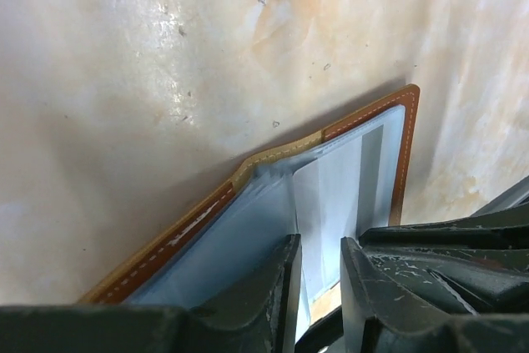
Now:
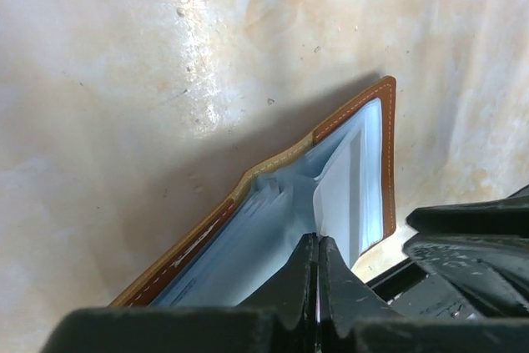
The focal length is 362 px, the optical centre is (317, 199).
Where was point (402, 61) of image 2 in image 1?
[410, 75]
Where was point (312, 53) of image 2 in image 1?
[321, 71]
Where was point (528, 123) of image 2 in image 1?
[517, 130]
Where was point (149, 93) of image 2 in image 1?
[145, 123]
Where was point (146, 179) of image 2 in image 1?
[139, 214]
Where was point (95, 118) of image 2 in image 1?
[82, 154]
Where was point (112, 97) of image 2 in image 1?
[102, 129]
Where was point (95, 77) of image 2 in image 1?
[83, 107]
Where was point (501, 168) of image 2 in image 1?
[489, 174]
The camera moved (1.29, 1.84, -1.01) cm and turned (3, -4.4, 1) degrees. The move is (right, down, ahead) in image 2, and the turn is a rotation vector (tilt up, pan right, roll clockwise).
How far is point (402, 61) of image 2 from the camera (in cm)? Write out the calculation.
Match in image 1: (410, 75)
Lens distortion: small
Corrected for the turn = (410, 75) rotated by (-3, 4.4, -1) degrees = (436, 91)
Disparity in x = 436 - 402 = 34 px
Pixels from centre = 436 - 317 = 119 px
Depth = (focal length * move right - pixels from centre * move ahead) / disparity = (362 * 1.29 - 119 * (-1.01)) / 34 = (466.98 - (-120.19)) / 34 = 587.17 / 34 = 17.3 cm
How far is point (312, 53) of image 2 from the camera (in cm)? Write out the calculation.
Match in image 1: (321, 71)
Lens distortion: small
Corrected for the turn = (321, 71) rotated by (-3, 4.4, -1) degrees = (347, 91)
Disparity in y = 91 - 53 = 38 px
Pixels from centre = 91 - 199 = -108 px
Depth = (focal length * move down - pixels from centre * move ahead) / disparity = (362 * 1.84 - (-108) * (-1.01)) / 38 = (666.08 - 109.08) / 38 = 557 / 38 = 14.7 cm
